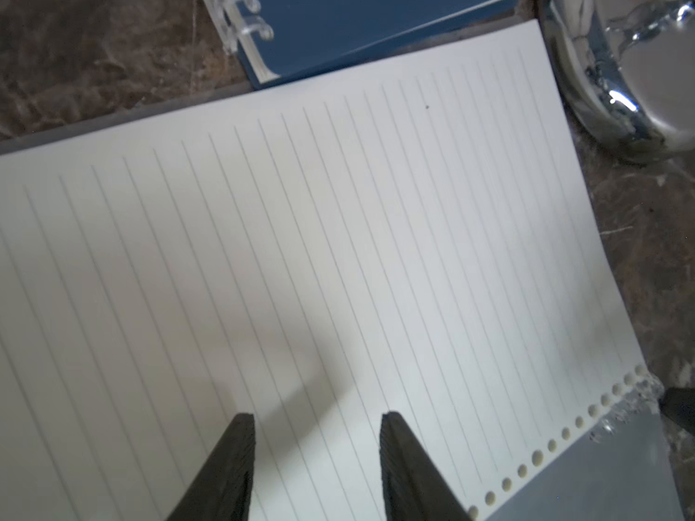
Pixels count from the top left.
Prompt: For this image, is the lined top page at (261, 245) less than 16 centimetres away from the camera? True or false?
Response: true

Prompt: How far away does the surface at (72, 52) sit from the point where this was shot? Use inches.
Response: The camera is separated from the surface at (72, 52) by 3.5 inches.

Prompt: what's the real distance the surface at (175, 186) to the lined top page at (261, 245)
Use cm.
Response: The distance separating the surface at (175, 186) and the lined top page at (261, 245) is roughly 3.4 centimetres.

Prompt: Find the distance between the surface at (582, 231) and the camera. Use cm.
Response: The depth of the surface at (582, 231) is 17.8 centimetres.

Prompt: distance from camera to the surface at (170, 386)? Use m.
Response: The z-distance from the camera to the surface at (170, 386) is 0.096 metres.

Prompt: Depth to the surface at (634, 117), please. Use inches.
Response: The distance between the lens and the surface at (634, 117) is 6.7 inches.

